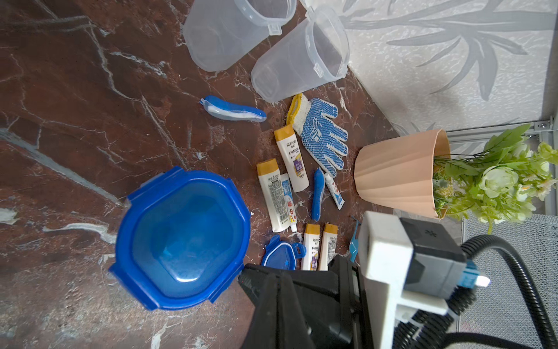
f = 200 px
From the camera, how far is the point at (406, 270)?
0.11 m
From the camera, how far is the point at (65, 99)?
0.19 m
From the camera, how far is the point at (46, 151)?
0.18 m
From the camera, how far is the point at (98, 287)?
0.21 m
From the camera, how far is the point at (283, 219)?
0.34 m
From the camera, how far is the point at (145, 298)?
0.11 m
